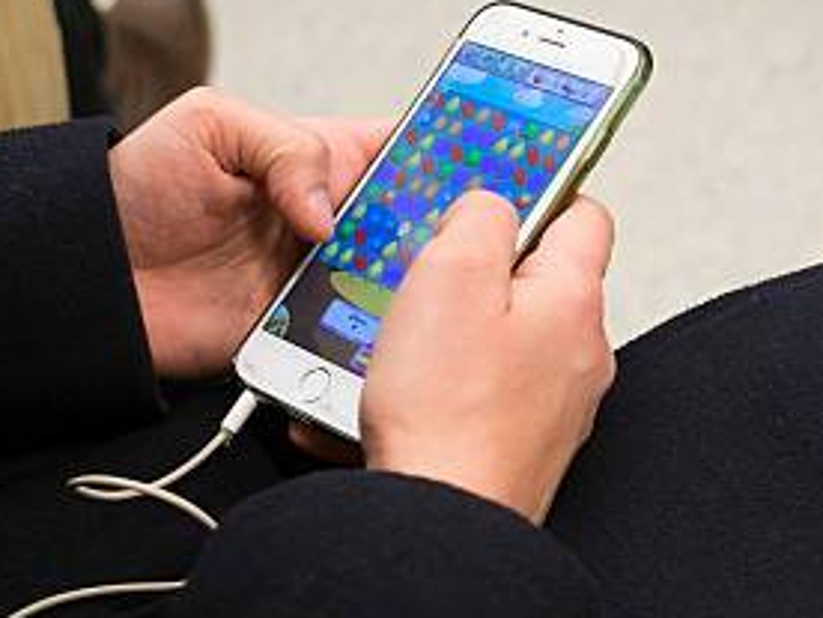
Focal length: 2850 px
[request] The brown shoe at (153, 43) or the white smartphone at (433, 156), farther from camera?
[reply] brown shoe
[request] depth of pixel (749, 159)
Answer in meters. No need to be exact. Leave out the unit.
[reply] 1.43
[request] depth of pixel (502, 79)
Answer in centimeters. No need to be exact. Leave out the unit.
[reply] 88
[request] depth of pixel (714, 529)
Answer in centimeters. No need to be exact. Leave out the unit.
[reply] 79
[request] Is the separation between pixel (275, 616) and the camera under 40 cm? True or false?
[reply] False.
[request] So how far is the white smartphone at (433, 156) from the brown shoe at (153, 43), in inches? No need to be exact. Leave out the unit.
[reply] 20
